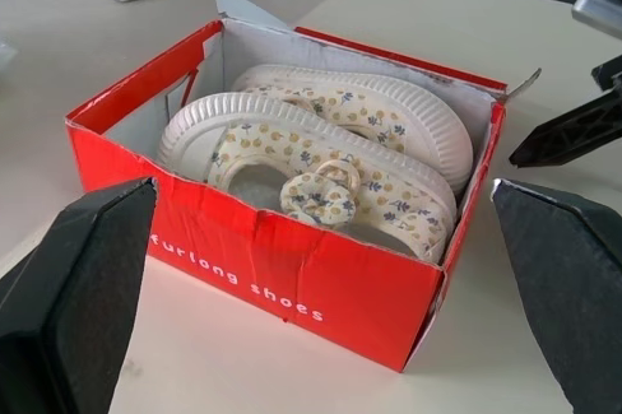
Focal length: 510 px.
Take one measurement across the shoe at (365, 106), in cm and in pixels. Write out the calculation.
True size: about 13.7 cm
Opposite edges: (275, 65), (472, 155)
Apparent size = sqrt((472 - 275)^2 + (155 - 65)^2) = 217 px
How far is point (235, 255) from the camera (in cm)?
23.9
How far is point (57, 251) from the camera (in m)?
0.070
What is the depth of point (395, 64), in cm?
31.1
